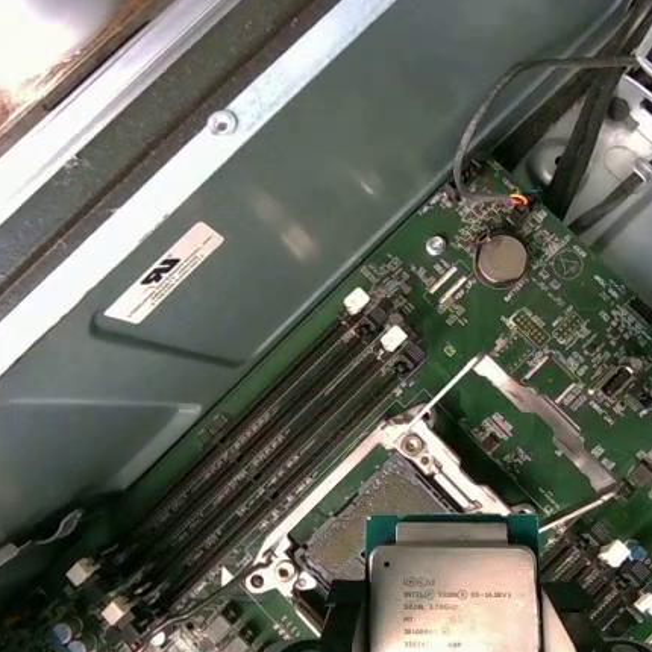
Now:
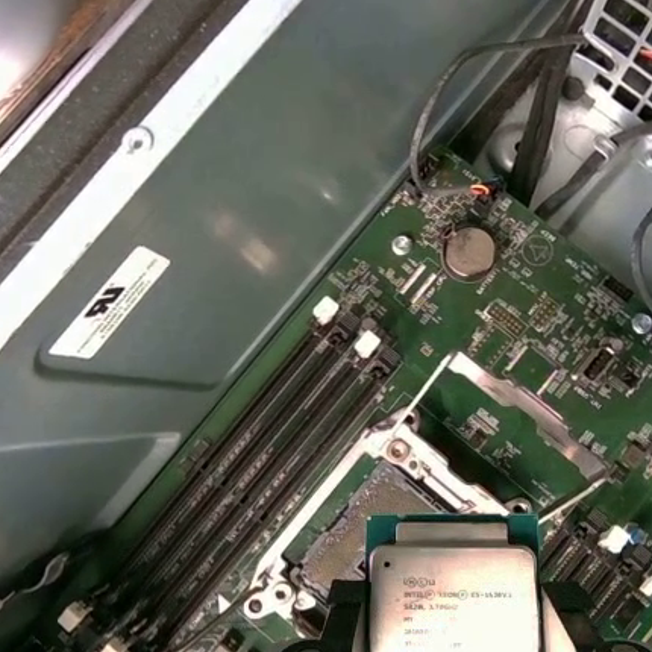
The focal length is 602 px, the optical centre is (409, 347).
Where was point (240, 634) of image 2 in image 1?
[239, 607]
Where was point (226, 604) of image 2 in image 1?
[229, 576]
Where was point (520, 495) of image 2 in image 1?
[526, 501]
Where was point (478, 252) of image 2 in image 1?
[509, 260]
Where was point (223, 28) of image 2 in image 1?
[314, 24]
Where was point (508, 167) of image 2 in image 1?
[547, 180]
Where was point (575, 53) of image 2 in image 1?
[625, 76]
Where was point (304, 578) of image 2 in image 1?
[307, 559]
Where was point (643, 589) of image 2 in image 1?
[638, 604]
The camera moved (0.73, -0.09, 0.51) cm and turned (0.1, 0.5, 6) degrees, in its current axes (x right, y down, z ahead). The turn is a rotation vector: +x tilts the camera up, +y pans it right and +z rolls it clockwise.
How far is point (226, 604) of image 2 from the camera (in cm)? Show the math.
Match in image 1: (229, 576)
Lens distortion: small
Corrected for the turn = (229, 576) rotated by (-0.1, -0.5, -6) degrees = (248, 596)
Disparity in x = 248 - 226 = 22 px
Pixels from centre = 248 - 409 = -161 px
Depth = (focal length * move right - pixels from centre * move ahead) / disparity = (602 * 0.73 - (-161) * 0.51) / 22 = (439.46 - (-82.11)) / 22 = 521.57 / 22 = 23.7 cm
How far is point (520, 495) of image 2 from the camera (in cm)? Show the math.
Match in image 1: (526, 501)
Lens distortion: small
Corrected for the turn = (526, 501) rotated by (-0.1, -0.5, -6) degrees = (536, 489)
Disparity in x = 536 - 520 = 16 px
Pixels from centre = 536 - 409 = 127 px
Depth = (focal length * move right - pixels from centre * move ahead) / disparity = (602 * 0.73 - 127 * 0.51) / 16 = (439.46 - 64.77) / 16 = 374.69 / 16 = 23.4 cm
